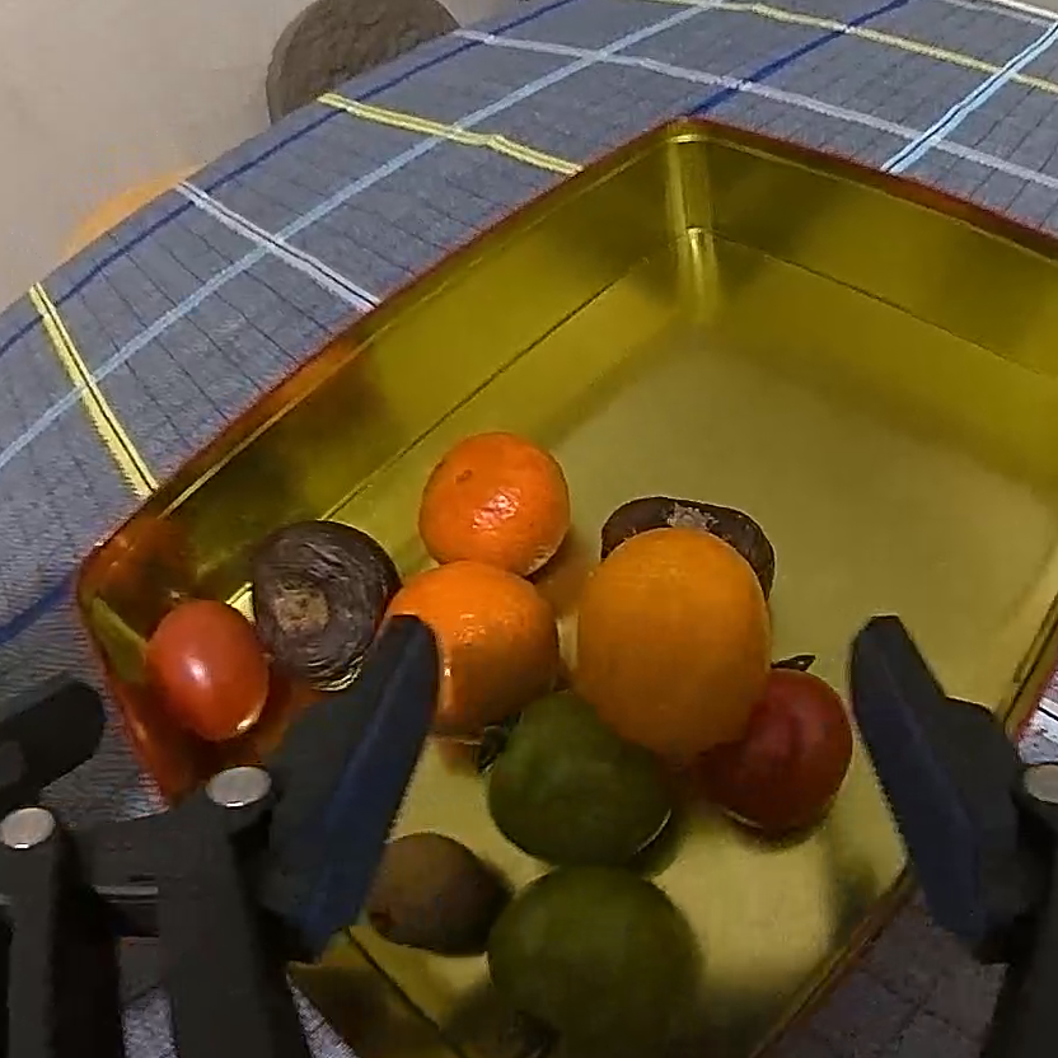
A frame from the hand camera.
Which direction, left or right, must x grow across the image so that the dark wrinkled fruit seen at (326, 581) gets a smaller x than the orange fruit seen at (672, 616)?
A) left
B) right
Answer:
B) right
Calling sorted(objects, key=lambda o: o.y) on pixel coordinates with y pointing down, which is last, the dark brown fruit seen at (439, 897) or the dark wrinkled fruit seen at (326, 581)?
A) the dark brown fruit
B) the dark wrinkled fruit
Answer:
A) the dark brown fruit
Suppose the gripper picks items starting from the bottom of the frame and working up. Which of the dark wrinkled fruit seen at (326, 581) or the dark brown fruit seen at (439, 897) does it pick first?
A) the dark wrinkled fruit
B) the dark brown fruit
Answer:
B) the dark brown fruit
To push the dark wrinkled fruit seen at (326, 581) aside, should the gripper travel along the right or left part of the frame?
A) left
B) right
Answer:
A) left
Which is horizontally closer to the image's right edge, the orange fruit seen at (672, 616) or the dark brown fruit seen at (439, 897)?
A) the orange fruit
B) the dark brown fruit
Answer:
A) the orange fruit
